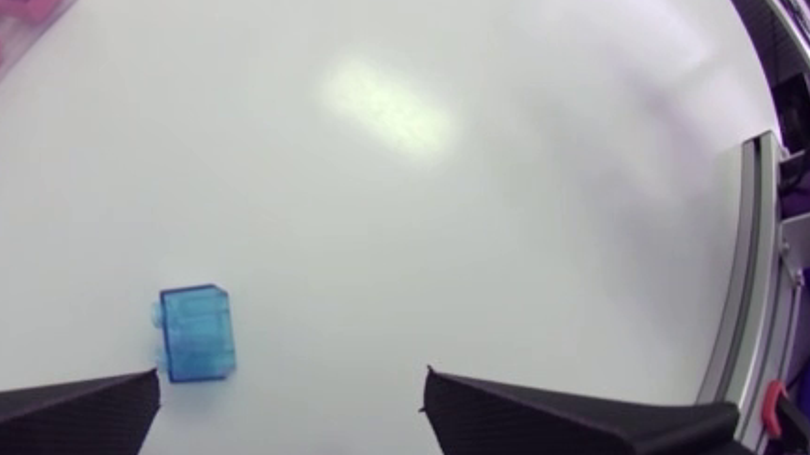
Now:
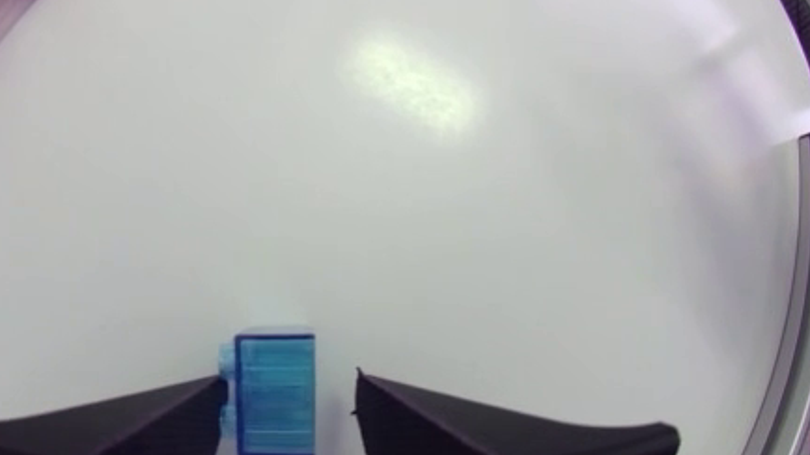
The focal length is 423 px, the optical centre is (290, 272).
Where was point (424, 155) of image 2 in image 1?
[392, 165]
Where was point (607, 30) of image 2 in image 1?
[567, 47]
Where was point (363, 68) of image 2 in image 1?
[339, 90]
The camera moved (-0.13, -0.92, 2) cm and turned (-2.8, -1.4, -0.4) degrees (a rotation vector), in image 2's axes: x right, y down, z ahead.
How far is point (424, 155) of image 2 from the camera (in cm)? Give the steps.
Match in image 1: (392, 165)
Lens distortion: too large to triangulate
Depth by eye ≈ 13.0 cm
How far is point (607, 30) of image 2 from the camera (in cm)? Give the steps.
Match in image 1: (567, 47)
Lens distortion: too large to triangulate
Depth by eye ≈ 13.2 cm
